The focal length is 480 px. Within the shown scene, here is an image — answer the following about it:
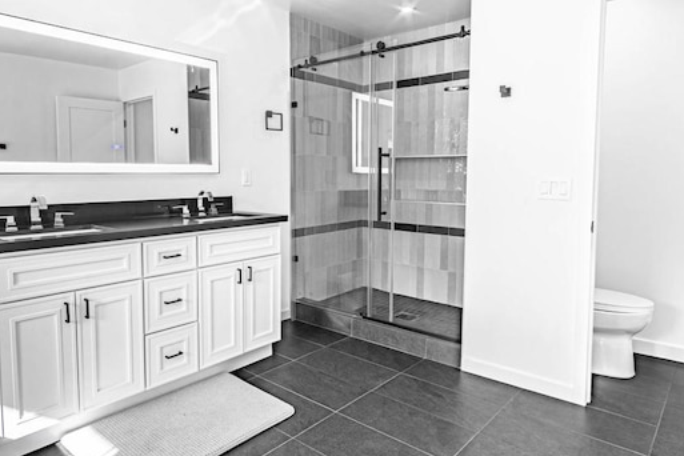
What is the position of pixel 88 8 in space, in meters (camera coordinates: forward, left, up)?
(2.42, 1.33, 1.15)

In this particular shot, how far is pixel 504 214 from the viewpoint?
104 inches

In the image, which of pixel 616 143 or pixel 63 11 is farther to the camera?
pixel 616 143

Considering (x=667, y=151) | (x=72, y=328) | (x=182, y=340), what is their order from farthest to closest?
(x=667, y=151) > (x=182, y=340) > (x=72, y=328)

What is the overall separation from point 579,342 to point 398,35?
9.26 feet

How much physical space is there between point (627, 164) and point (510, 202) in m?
1.09

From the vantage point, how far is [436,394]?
255cm

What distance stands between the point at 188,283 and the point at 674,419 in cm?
241

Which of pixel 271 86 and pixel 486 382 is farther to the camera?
pixel 271 86

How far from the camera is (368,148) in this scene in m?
3.53

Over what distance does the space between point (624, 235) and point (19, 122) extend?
357 centimetres

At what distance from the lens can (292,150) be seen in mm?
3655

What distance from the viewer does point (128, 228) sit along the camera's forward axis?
2207 millimetres

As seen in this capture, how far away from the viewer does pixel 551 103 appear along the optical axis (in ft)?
8.00

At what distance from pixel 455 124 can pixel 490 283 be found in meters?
1.44

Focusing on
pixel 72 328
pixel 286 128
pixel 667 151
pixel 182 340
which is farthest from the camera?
pixel 286 128

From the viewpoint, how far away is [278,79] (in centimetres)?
347

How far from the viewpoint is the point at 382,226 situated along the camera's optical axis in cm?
359

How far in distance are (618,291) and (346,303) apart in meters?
1.82

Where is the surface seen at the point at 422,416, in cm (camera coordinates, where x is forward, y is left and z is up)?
(231, -37, -89)

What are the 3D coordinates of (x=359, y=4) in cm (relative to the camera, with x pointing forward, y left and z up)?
(336, -12, 159)

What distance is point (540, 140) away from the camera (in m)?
2.49
